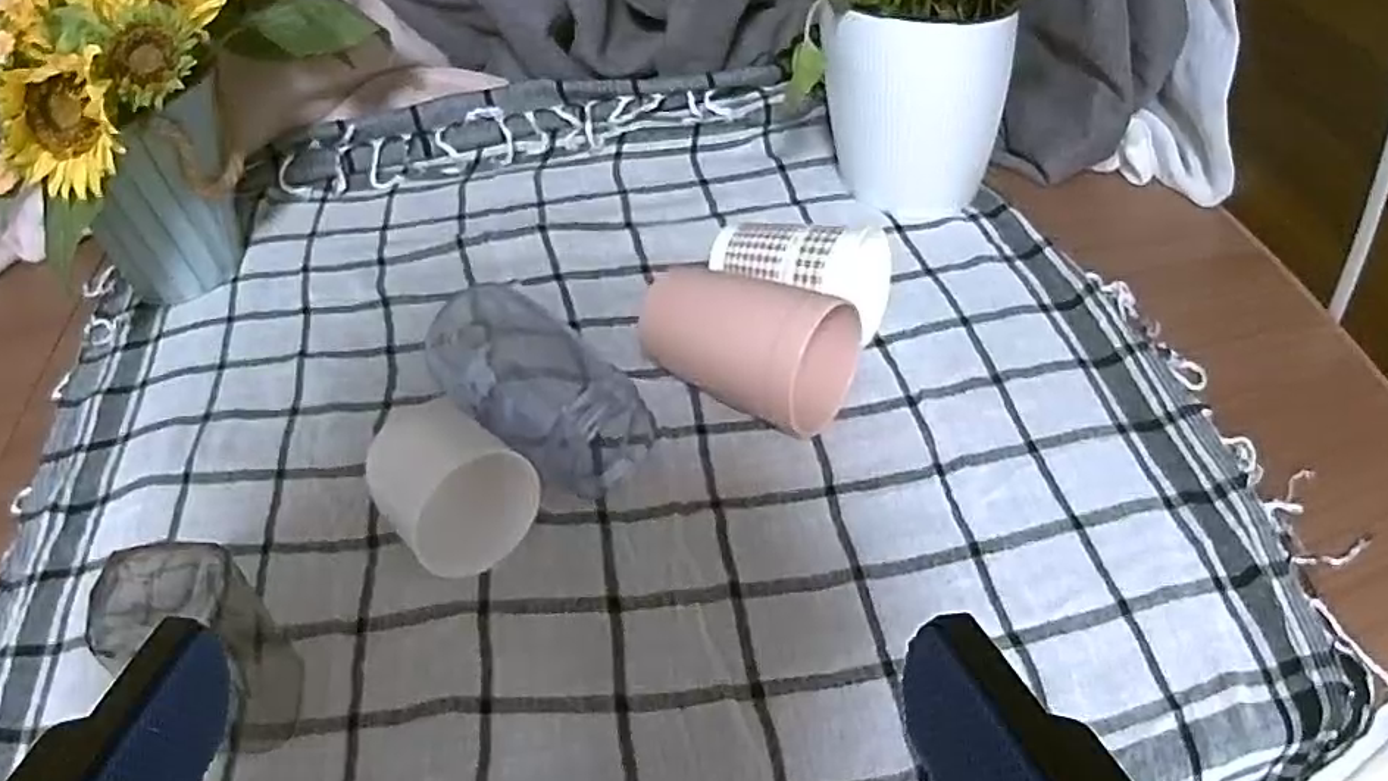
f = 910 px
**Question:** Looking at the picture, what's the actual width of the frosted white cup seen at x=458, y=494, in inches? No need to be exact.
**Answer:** 3 inches

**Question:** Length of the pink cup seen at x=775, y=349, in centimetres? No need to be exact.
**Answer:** 12 centimetres

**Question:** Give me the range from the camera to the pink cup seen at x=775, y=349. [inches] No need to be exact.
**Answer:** 17 inches

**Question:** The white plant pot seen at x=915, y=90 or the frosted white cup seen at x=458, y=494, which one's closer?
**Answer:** The frosted white cup

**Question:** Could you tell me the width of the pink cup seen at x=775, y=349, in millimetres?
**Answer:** 65 millimetres

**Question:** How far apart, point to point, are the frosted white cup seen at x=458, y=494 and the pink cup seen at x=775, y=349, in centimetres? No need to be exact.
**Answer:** 17 centimetres

